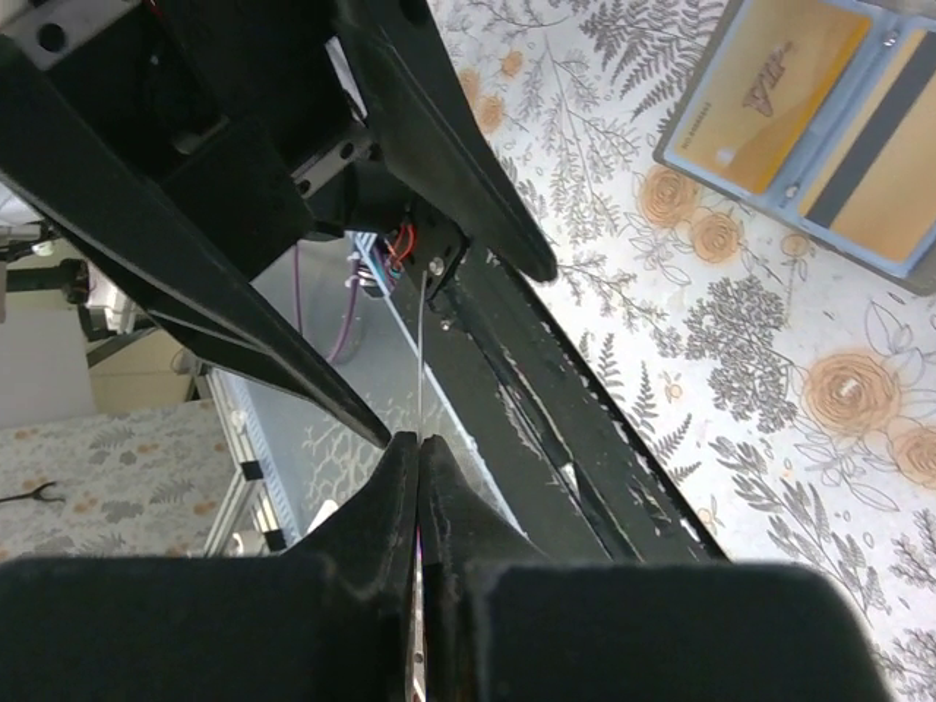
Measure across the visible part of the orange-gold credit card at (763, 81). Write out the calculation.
Actual span ≈ 5.6 cm
Opposite edges: (718, 54), (814, 113)
Span in pixels = √((814 − 718)² + (113 − 54)²) = 113 px
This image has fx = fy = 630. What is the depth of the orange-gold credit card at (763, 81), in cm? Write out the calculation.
Depth = focal length × actual span / span in pixels = 630 × 5.6 / 113 = 31.2 cm
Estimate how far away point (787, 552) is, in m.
0.326
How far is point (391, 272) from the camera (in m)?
0.594
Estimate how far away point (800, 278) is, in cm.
31.6
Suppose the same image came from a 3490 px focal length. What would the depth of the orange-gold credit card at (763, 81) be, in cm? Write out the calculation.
Depth = focal length × actual span / span in pixels = 3490 × 5.6 / 113 = 173.0 cm
